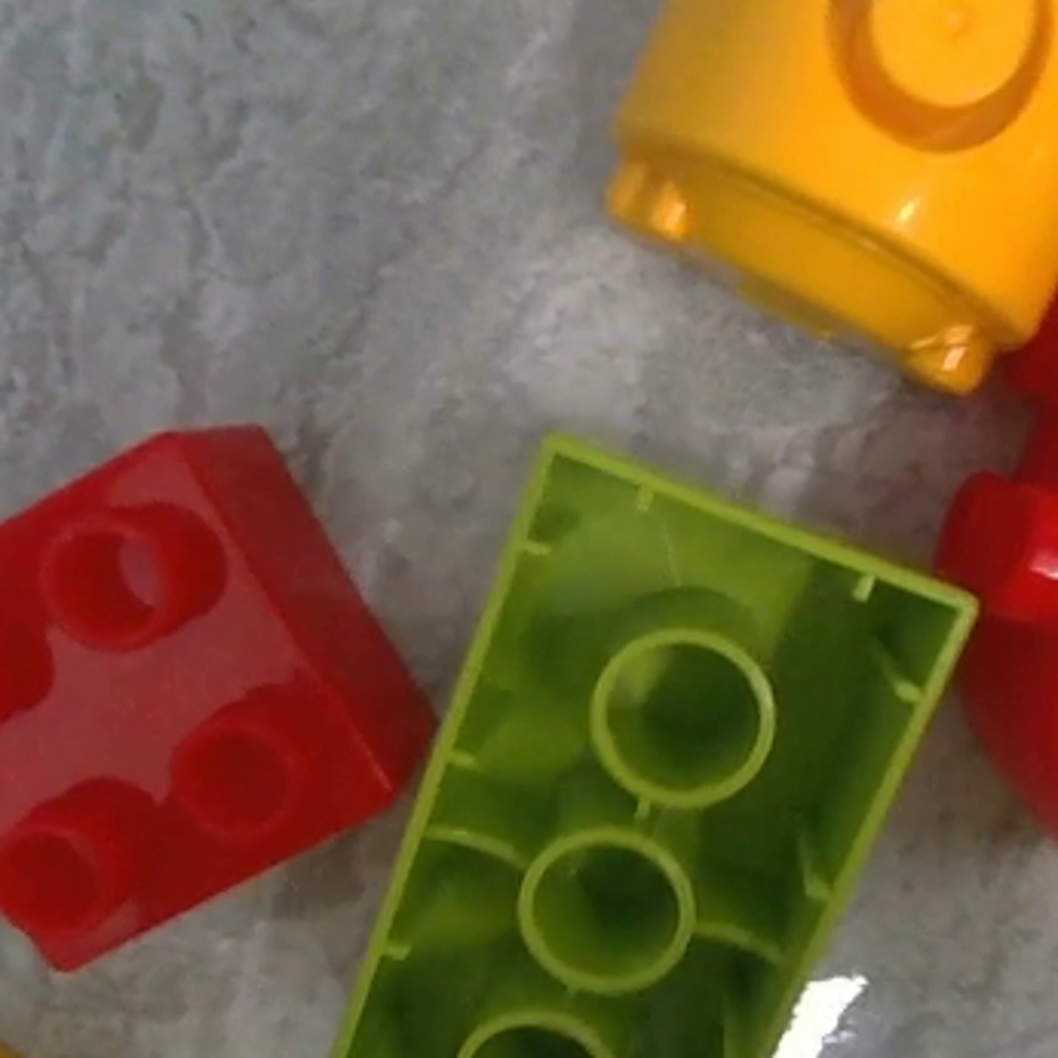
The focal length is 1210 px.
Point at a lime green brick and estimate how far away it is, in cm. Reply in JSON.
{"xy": [697, 691], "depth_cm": 9.8}
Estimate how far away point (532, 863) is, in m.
0.09
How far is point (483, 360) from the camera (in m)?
0.10
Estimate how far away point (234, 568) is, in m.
0.09
